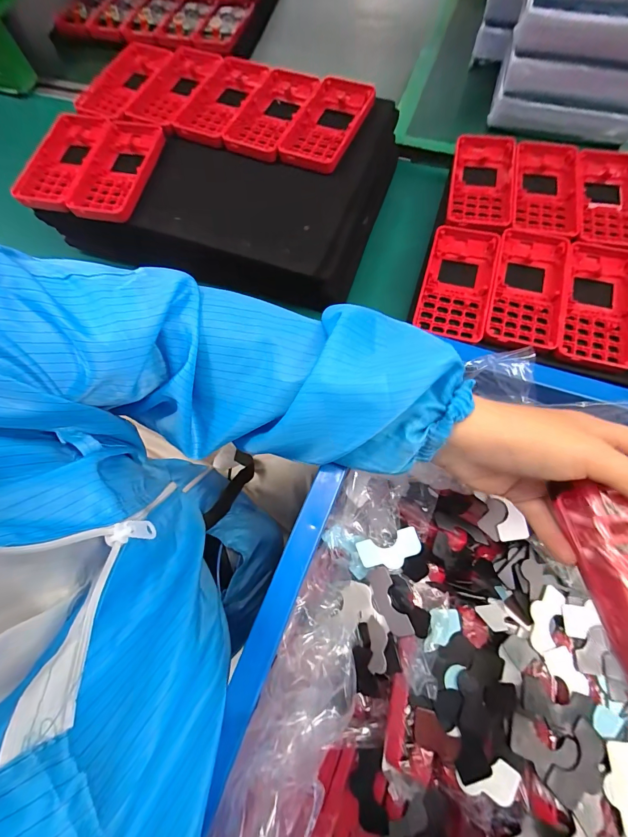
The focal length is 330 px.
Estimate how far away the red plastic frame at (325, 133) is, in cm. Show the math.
Edge pixels: (353, 81), (300, 167)
Actual size ≈ 10.6 cm
Size in the image = √((353 - 300)² + (167 - 81)²) = 101 px
Depth = focal length × actual size / size in the image = 330 × 10.6 / 101 = 34.6 cm
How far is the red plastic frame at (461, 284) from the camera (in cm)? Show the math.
Edge pixels: (464, 229), (446, 337)
Actual size ≈ 10.7 cm
Size in the image = √((464 - 446)² + (337 - 229)²) = 109 px
Depth = focal length × actual size / size in the image = 330 × 10.7 / 109 = 32.4 cm
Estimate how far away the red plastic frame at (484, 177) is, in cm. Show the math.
Edge pixels: (481, 135), (481, 229)
Actual size ≈ 10.0 cm
Size in the image = 229 - 135 = 94 px
Depth = focal length × actual size / size in the image = 330 × 10.0 / 94 = 35.1 cm
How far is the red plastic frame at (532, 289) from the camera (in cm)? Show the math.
Edge pixels: (536, 234), (519, 346)
Actual size ≈ 10.7 cm
Size in the image = √((536 - 519)² + (346 - 234)²) = 113 px
Depth = focal length × actual size / size in the image = 330 × 10.7 / 113 = 31.2 cm
